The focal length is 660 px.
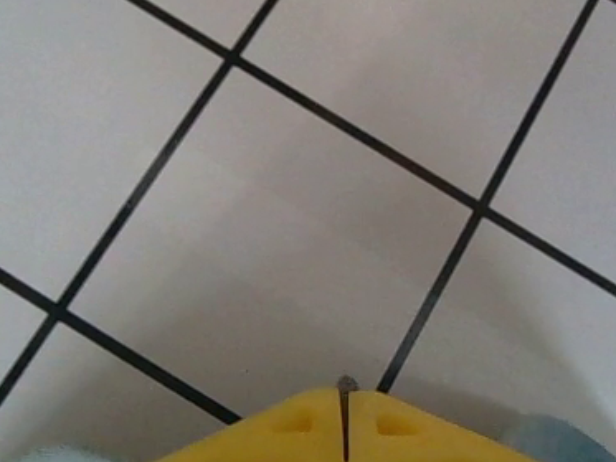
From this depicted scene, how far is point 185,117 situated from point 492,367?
130 millimetres

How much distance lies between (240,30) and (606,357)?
0.17 meters

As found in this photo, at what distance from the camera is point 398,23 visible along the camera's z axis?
0.23m

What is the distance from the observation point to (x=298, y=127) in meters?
0.22

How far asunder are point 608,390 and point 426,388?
0.06 metres

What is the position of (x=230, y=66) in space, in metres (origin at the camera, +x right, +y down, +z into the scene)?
(-0.026, -0.056, 0.222)

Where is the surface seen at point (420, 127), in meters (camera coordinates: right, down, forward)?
(0.039, -0.036, 0.224)

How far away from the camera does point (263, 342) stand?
0.21 meters

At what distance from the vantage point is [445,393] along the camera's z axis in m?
0.21

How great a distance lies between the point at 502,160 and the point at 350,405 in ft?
0.52

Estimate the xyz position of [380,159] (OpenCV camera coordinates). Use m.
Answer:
(0.025, -0.025, 0.221)

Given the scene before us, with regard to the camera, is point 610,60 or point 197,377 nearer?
point 197,377

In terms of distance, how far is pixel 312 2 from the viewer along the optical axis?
22.7 cm

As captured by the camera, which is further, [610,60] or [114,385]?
[610,60]

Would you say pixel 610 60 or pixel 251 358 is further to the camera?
pixel 610 60

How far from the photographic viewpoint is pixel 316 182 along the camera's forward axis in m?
0.22

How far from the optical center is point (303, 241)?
0.21 meters

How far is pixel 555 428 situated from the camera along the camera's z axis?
0.21 meters

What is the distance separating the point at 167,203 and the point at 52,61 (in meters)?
0.06

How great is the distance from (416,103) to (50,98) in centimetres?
12.3

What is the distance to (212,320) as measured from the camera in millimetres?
209
